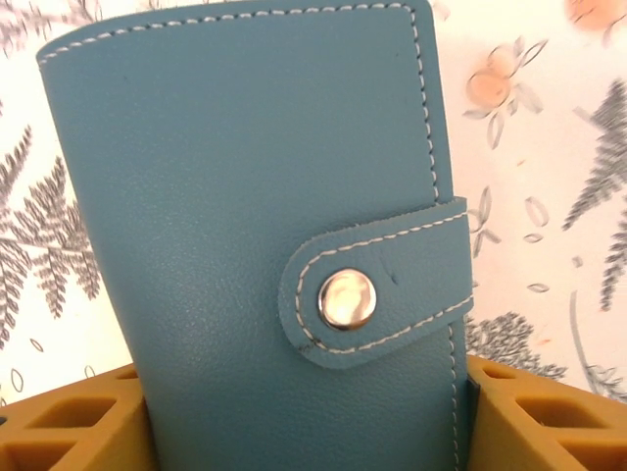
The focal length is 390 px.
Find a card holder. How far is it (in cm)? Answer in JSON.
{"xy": [256, 217], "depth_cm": 6.1}
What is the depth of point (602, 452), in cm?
5.8
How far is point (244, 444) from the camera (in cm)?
6.5
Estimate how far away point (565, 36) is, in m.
0.12
